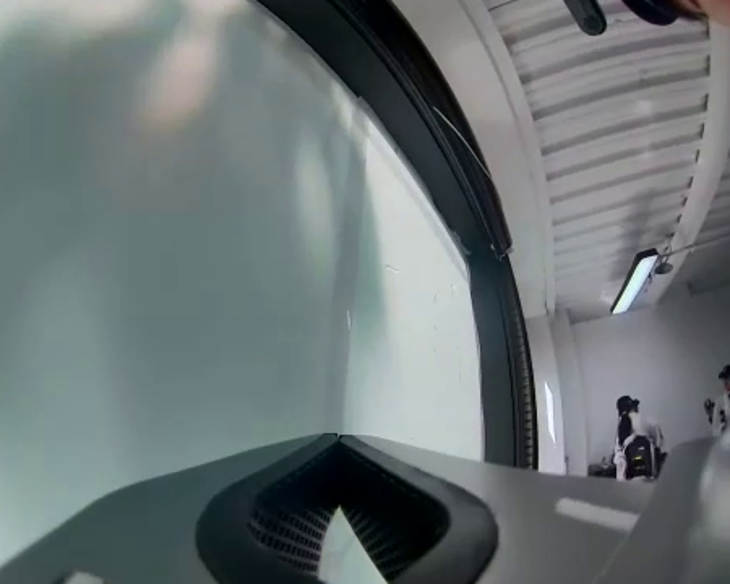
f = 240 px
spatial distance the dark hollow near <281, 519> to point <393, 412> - 13.5 cm
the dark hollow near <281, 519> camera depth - 5.8 cm
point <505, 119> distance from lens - 101.9 cm
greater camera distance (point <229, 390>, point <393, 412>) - point <393, 412>
